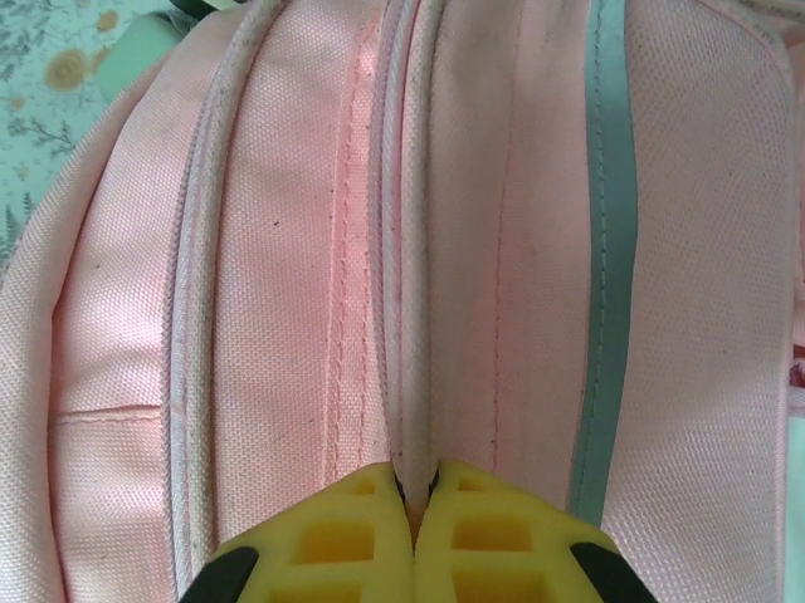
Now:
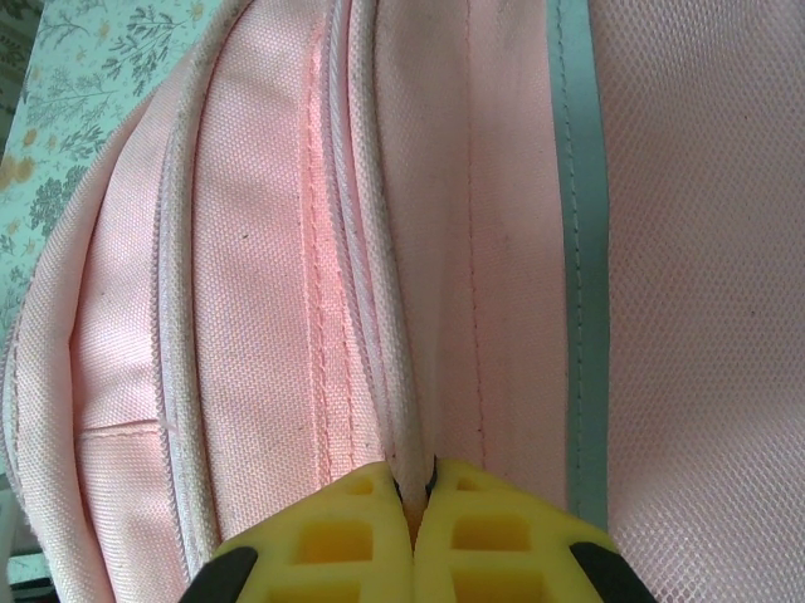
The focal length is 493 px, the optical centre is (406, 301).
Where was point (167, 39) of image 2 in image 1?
[44, 21]
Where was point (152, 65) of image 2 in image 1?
[24, 48]
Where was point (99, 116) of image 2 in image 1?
out of view
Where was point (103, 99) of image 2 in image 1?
out of view
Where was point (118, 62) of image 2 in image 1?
out of view
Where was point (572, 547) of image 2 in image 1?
on the gripper
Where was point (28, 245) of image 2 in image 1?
out of view
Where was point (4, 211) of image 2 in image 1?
out of view
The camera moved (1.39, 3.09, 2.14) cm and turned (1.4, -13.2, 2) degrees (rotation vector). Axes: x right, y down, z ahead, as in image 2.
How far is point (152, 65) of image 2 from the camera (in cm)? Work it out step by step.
In image 1: (24, 48)
Lens distortion: small
Corrected for the turn = (24, 48) rotated by (-1.4, 13.2, -2) degrees = (177, 105)
Disparity in y = 105 - 65 = 40 px
Pixels from centre = 105 - 301 = -196 px
Depth = (focal length · move down - pixels from centre · move ahead) / disparity = (493 · 3.09 - (-196) · 2.14) / 40 = (1523.37 - (-419.44)) / 40 = 1942.81 / 40 = 48.6 cm
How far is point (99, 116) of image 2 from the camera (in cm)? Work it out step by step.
In image 1: out of view, so can't triangulate
Estimated depth ≈ 50.0 cm
